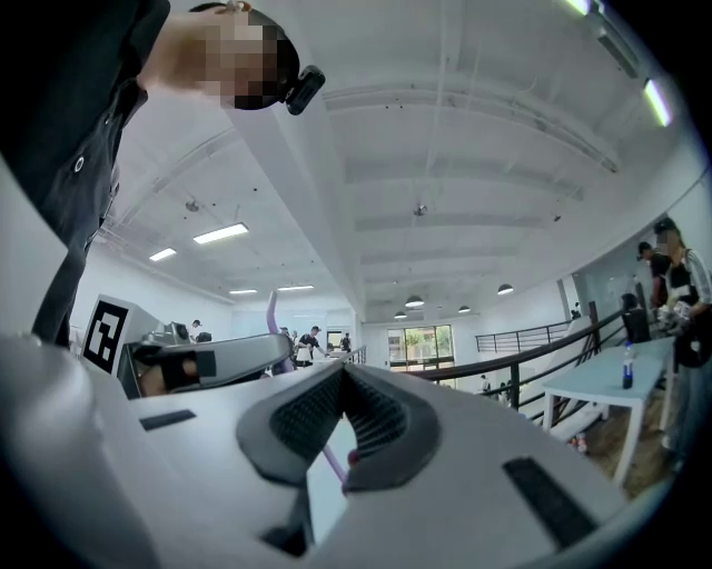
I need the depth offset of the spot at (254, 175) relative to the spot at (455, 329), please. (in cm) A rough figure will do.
-417 centimeters
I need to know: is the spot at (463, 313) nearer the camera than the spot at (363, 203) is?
No
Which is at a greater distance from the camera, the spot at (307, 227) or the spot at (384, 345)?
The spot at (384, 345)
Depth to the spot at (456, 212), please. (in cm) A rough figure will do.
316 centimeters
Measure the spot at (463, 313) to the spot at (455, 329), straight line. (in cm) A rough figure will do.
83 centimeters
